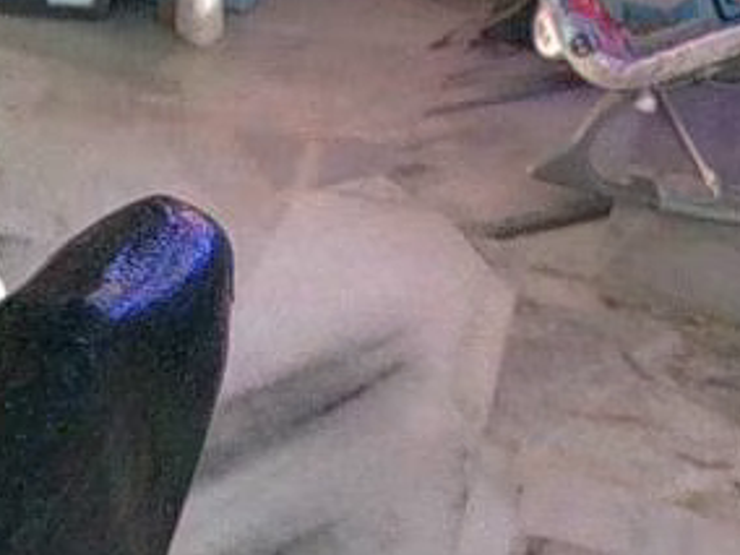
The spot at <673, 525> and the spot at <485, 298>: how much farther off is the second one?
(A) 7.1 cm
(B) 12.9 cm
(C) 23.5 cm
C
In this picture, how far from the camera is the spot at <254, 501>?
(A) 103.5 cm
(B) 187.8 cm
A
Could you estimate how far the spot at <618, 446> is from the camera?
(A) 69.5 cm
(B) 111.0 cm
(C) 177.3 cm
B
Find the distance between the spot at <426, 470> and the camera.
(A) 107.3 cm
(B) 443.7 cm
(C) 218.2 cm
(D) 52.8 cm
A
